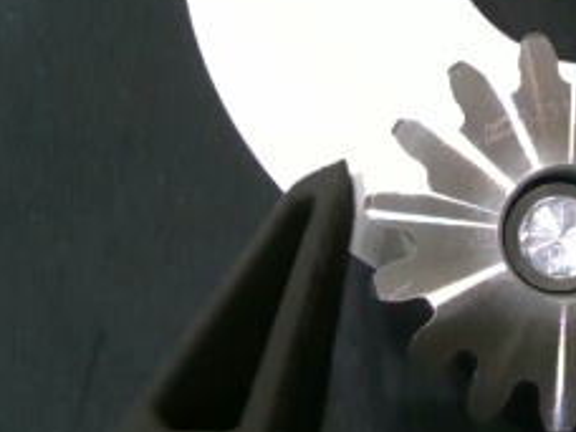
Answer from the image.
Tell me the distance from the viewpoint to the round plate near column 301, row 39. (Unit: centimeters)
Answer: Approximately 14.0cm.
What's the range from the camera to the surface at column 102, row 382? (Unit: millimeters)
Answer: Approximately 153mm.
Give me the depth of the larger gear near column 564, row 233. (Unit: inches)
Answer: Approximately 3.8in.
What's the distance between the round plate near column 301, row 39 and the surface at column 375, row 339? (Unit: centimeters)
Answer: Approximately 5.3cm.
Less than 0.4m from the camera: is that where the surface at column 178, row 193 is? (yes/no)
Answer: Yes.
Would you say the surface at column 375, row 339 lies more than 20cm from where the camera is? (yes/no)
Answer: No.
